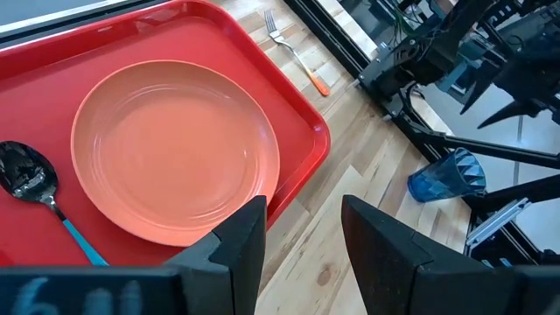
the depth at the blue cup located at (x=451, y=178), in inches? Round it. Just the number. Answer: 20
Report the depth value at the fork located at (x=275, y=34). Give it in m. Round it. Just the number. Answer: 0.57
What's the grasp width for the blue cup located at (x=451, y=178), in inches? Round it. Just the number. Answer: 3
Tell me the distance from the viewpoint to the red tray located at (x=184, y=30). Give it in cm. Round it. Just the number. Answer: 46
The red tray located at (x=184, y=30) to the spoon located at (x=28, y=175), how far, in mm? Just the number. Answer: 311
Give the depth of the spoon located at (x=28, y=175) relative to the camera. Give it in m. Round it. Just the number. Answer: 0.27
